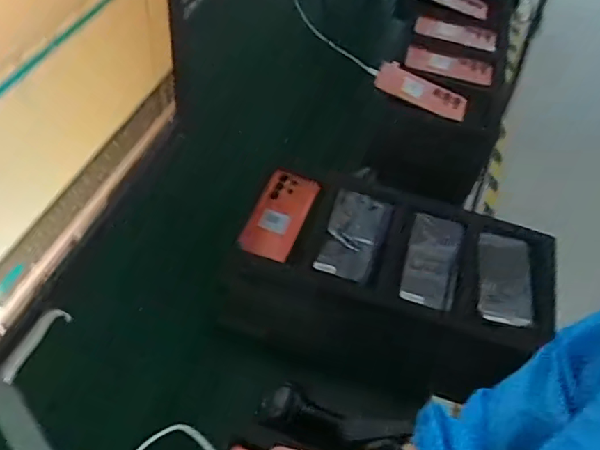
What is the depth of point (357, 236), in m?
0.771
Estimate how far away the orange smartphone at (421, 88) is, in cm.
88.6
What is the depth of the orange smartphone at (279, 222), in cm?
80.3
